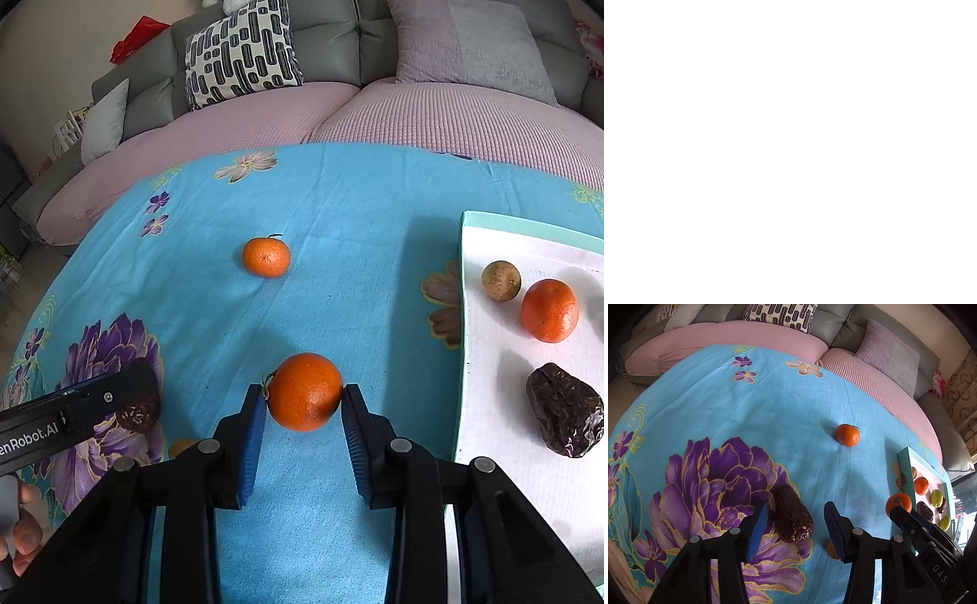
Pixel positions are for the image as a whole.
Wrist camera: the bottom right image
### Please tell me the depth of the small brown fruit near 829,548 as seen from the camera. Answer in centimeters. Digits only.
12.2

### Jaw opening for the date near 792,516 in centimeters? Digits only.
3.0

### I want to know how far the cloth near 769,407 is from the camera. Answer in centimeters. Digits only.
18.1

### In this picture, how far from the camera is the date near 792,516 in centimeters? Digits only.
11.1

